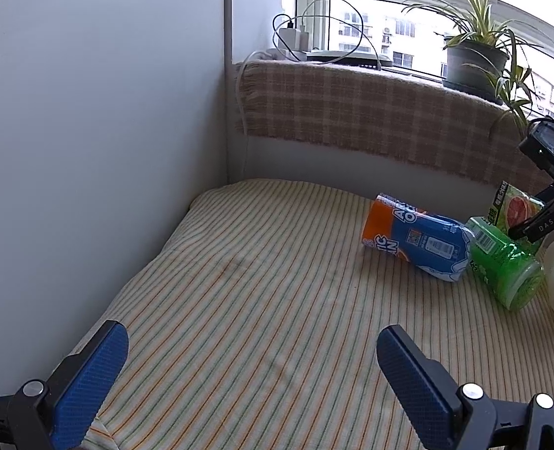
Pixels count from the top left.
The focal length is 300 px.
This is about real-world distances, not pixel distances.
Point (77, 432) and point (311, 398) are 16.8 cm apart.
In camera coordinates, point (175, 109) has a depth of 36.4 cm.
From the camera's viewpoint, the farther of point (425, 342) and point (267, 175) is point (267, 175).
